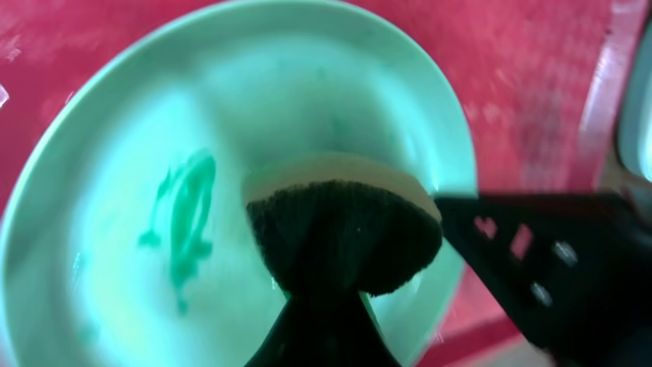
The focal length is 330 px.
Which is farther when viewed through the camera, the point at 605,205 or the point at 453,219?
the point at 453,219

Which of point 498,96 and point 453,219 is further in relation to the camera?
point 498,96

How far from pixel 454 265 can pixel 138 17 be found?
18.9 cm

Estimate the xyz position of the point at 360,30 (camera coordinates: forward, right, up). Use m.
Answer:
(0.131, 0.013, 0.061)

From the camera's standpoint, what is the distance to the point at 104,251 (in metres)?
0.107

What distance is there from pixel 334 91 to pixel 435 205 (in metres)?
0.083

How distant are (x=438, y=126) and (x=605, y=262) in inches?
3.55

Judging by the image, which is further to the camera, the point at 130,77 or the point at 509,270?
the point at 509,270

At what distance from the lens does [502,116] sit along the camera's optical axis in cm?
20.1

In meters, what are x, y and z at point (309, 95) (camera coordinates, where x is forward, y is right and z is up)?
(0.132, -0.007, 0.036)

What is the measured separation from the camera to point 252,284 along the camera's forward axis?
136mm

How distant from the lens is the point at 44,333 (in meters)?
0.101

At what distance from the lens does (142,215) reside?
11.1cm

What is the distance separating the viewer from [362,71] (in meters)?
0.139

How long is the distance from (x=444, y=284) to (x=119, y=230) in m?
0.166

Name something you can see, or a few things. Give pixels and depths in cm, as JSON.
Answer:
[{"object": "plate", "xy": [92, 275], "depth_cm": 10.7}, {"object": "sponge", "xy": [341, 229], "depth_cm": 8.5}]

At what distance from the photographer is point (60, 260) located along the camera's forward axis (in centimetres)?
10.1

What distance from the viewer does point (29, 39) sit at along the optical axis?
87 millimetres
